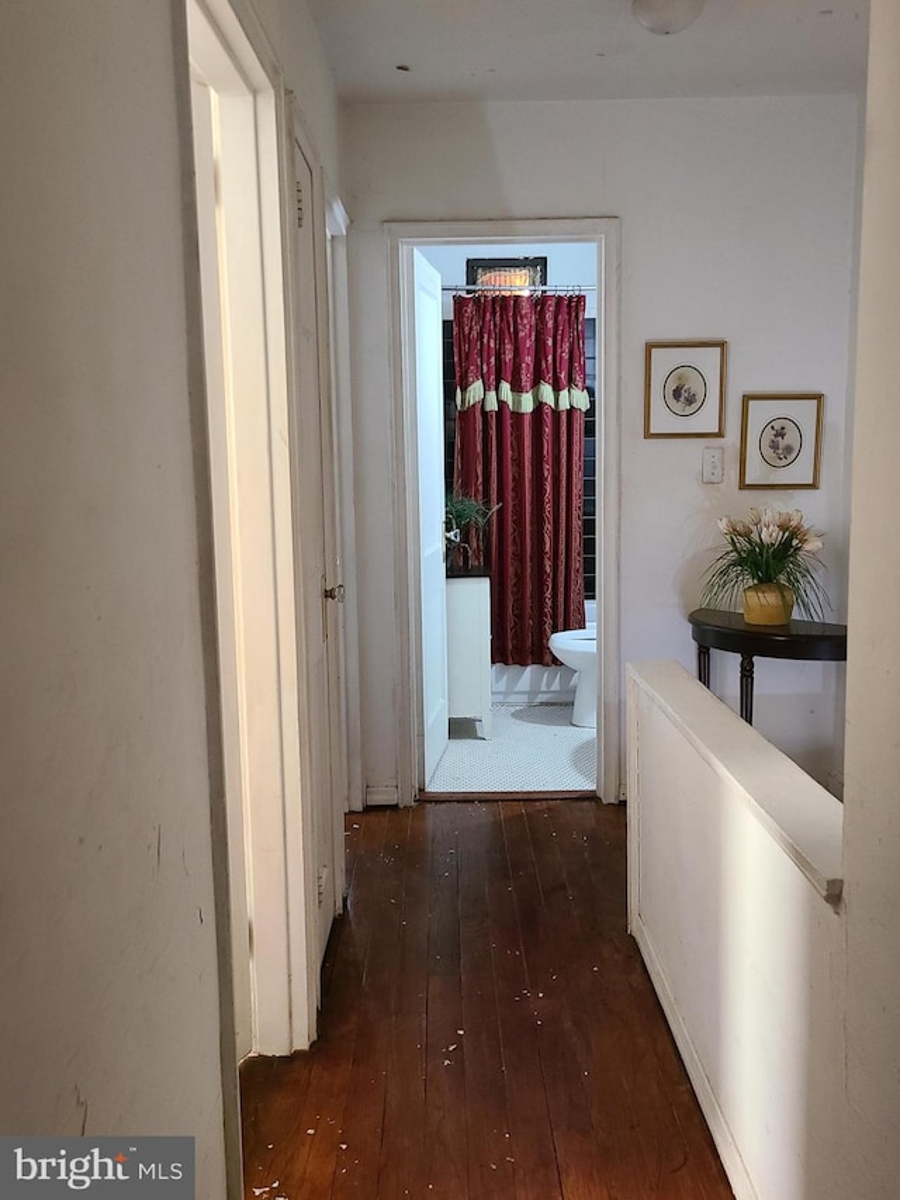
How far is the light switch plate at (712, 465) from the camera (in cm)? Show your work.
Edge pixels: (712, 446), (712, 484)
Physical size ≈ 14.3 cm
Size in the image = 484 - 446 = 38 px
Focal length ≈ 980 px
Depth = focal length * physical size / size in the image = 980 * 14.3 / 38 = 368.8 cm
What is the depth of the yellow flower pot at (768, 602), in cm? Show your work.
Edge pixels: (742, 605), (794, 605)
Physical size ≈ 18.2 cm
Size in the image = 794 - 742 = 52 px
Depth = focal length * physical size / size in the image = 980 * 18.2 / 52 = 343.0 cm
